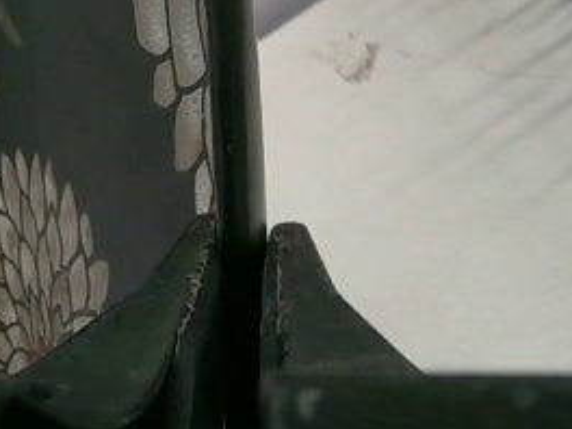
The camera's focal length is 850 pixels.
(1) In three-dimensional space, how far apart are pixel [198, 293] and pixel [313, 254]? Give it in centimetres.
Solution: 2.4 cm
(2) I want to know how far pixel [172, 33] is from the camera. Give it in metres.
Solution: 0.147 m
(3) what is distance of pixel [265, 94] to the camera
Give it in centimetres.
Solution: 45.8 cm
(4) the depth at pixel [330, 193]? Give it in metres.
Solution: 0.416 m
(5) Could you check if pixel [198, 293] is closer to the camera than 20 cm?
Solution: Yes
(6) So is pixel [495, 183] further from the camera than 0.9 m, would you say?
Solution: No
